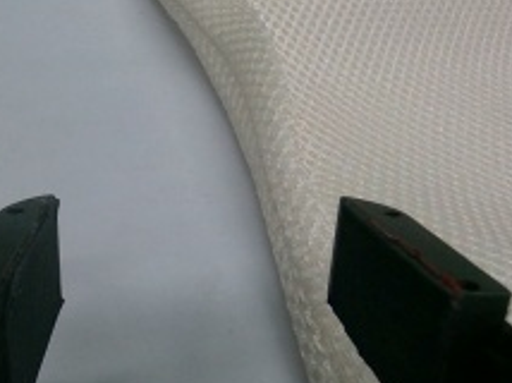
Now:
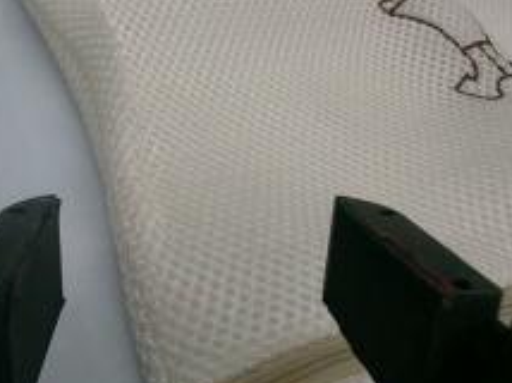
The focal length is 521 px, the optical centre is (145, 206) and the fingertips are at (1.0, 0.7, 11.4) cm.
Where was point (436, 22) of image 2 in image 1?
out of view
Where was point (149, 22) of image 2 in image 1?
[298, 20]
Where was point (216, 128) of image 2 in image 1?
[374, 128]
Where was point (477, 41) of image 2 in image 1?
out of view
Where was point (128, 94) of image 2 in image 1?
[285, 86]
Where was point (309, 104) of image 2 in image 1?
[474, 108]
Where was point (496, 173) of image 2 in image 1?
out of view
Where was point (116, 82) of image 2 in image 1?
[271, 74]
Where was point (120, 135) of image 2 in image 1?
[279, 126]
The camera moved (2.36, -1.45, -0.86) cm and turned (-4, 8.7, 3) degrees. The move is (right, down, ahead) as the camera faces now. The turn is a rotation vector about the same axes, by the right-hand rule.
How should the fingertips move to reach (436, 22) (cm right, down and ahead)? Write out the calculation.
Match in image 1: out of view, so can't triangulate
Depth by eye ≈ 25.2 cm
Right of the camera ≈ 14.2 cm
Down from the camera ≈ -9.0 cm
From the fingertips = (right, down, depth) - fingertips = (14.2, -9.0, 25.2) - (1.0, 0.7, 11.4) = (13.2, -9.7, 13.8) cm
Is that point where the fingertips would close? no
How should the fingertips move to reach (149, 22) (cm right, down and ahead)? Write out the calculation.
Match in image 1: (298, 20)
Lens distortion: small
Corrected for the turn = (298, 20) rotated by (4, -8.7, -3) degrees = (207, -21)
Shift in x = 207 - 149 = 58 px
Pixels from centre = 207 - 145 = 62 px
Depth = (focal length × move right - pixels from centre × move ahead) / shift = (521 × 2.36 - 62 × (-0.86)) / 58 = (1229.56 - (-53.32)) / 58 = 1282.88 / 58 = 22.1 cm
Right of the camera = (x - centre x) × depth / focal length = (149 - 145) × 22.1 / 521 = 0.2 cm
Down from the camera = (y - centre y) × depth / focal length = (22 - 206) × 22.1 / 521 = -7.8 cm
From the fingertips = (right, down, depth) - fingertips = (0.2, -7.8, 22.1) - (1.0, 0.7, 11.4) = (-0.8, -8.5, 10.7) cm
Is that point where the fingertips would close? no
